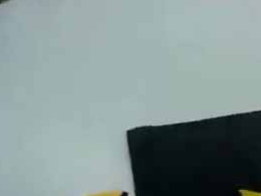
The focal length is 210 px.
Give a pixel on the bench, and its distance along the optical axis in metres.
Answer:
(100,61), 0.281 metres

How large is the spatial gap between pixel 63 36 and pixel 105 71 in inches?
6.93

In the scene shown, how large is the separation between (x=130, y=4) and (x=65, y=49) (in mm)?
245

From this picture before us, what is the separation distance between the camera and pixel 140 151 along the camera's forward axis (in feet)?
0.530

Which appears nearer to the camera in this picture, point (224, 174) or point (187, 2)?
point (224, 174)

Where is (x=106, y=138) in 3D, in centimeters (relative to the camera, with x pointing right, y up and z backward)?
(-2.2, -3.4, -17.8)

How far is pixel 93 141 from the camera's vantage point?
0.581ft

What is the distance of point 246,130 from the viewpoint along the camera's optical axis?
0.523ft

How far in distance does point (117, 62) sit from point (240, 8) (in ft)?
1.170

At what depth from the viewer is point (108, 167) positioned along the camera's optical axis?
0.155m

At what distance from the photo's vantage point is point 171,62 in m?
0.257

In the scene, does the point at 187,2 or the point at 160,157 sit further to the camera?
the point at 187,2

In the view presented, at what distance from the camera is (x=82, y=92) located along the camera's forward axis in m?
0.232

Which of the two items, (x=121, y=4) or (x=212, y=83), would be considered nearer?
(x=212, y=83)

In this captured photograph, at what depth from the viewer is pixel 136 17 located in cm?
40.6

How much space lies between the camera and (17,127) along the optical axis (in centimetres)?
20.4

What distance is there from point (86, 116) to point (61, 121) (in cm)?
2.7

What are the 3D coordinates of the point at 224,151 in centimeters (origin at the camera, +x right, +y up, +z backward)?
(7.2, -4.2, -14.8)
